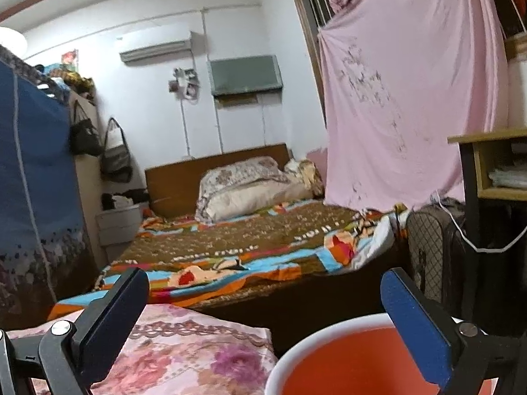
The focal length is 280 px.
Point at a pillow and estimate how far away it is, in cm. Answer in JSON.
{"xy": [244, 199], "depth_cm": 211.7}
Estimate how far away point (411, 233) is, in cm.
77.3
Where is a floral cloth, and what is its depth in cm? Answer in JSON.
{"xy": [181, 393], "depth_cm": 20.6}
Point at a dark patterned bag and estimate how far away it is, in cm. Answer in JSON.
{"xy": [116, 161], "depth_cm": 242.3}
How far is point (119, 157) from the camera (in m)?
2.436
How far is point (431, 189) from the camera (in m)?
1.029
